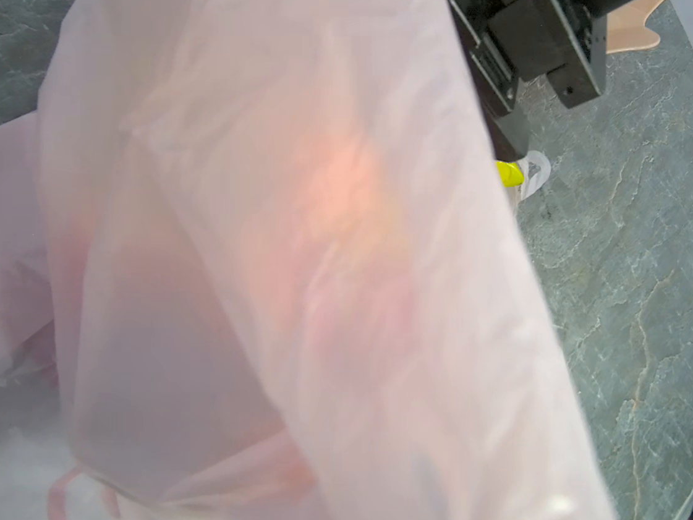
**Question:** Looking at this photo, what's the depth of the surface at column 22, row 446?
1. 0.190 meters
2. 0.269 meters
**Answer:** 1.

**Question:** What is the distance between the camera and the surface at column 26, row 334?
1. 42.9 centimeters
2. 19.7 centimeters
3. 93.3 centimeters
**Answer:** 2.

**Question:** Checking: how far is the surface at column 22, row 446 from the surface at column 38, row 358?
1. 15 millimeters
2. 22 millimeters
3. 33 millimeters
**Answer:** 3.

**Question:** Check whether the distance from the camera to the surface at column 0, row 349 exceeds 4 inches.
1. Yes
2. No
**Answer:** 1.

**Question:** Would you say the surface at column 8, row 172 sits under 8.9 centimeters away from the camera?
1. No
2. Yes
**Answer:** 1.

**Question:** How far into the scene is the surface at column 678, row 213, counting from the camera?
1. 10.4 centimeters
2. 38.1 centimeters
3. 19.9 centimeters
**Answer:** 2.

